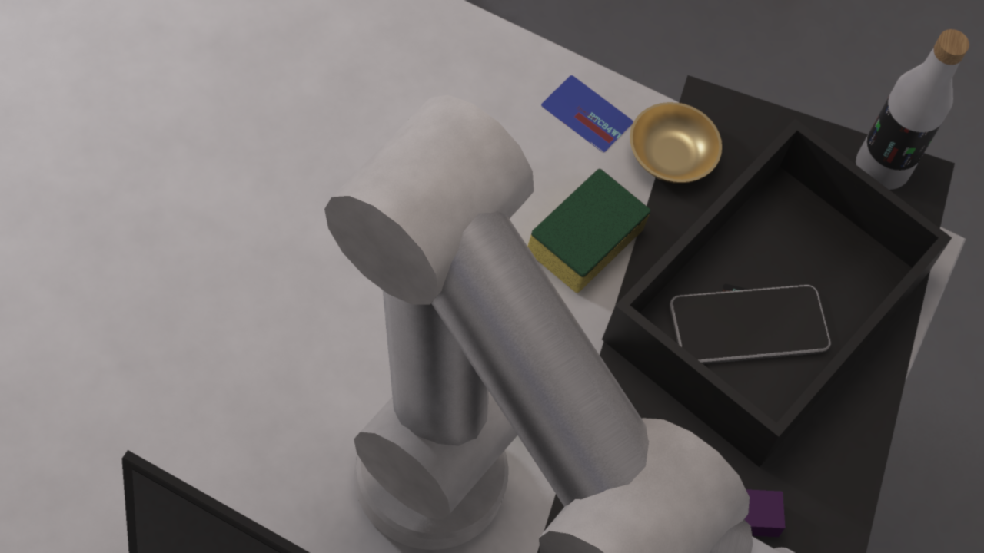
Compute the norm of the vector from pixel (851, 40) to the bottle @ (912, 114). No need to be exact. 1.3 meters
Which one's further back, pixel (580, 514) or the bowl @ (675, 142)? the bowl @ (675, 142)
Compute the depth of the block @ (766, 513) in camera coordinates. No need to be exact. 2.0 meters
